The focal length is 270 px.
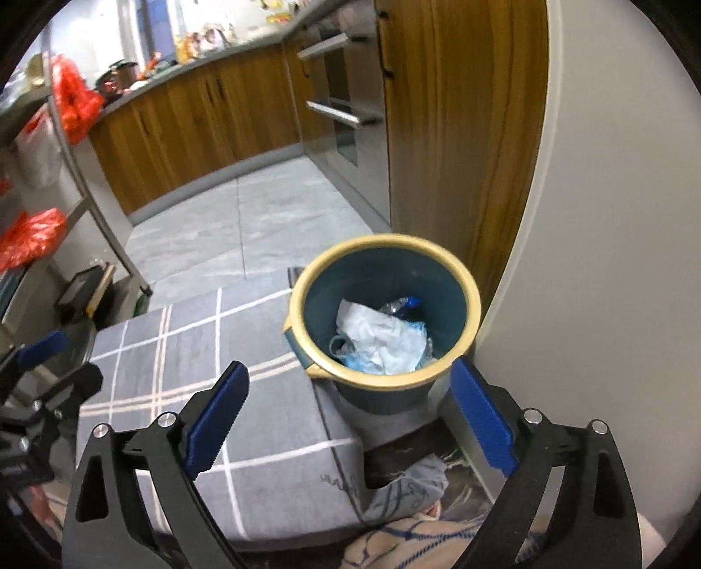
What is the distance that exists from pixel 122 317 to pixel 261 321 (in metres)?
0.61

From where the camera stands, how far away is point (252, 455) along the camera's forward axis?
25.7cm

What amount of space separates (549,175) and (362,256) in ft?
1.11

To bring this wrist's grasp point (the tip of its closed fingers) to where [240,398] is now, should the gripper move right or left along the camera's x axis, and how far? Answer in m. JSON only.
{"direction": "left", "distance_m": 0.046}

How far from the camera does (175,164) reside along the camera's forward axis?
117.2 centimetres

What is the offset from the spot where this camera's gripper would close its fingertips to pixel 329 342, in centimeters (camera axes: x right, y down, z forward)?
(-4.2, 6.1, 36.7)

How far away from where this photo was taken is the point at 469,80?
0.24 m

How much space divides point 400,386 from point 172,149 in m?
1.60

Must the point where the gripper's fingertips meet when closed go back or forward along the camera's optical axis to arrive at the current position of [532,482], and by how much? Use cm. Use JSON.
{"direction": "back", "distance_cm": 8.9}

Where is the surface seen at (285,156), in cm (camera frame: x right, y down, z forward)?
(-39.8, -79.9, 143.8)

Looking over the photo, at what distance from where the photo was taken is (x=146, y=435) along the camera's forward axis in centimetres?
5.3

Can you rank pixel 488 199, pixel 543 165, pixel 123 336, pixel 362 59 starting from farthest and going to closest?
pixel 362 59, pixel 123 336, pixel 488 199, pixel 543 165

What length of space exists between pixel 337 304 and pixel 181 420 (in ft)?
1.36

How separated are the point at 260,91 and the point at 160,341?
4.479 feet

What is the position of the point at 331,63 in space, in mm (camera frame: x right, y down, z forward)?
(-61, -672, 589)

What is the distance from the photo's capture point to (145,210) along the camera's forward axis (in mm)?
1260

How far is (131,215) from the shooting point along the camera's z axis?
1.23m

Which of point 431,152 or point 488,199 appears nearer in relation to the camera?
point 488,199

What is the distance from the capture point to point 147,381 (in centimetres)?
33.1

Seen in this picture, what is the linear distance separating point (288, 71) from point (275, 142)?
44.3 cm

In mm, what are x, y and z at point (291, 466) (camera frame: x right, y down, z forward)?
(-66, 195, 246)

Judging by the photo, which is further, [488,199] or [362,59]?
[362,59]

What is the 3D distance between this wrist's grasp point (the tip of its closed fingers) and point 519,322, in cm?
17.3

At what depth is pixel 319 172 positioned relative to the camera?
50.79 inches

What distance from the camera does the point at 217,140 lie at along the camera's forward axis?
3.931 ft

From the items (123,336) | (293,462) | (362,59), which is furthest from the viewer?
(362,59)
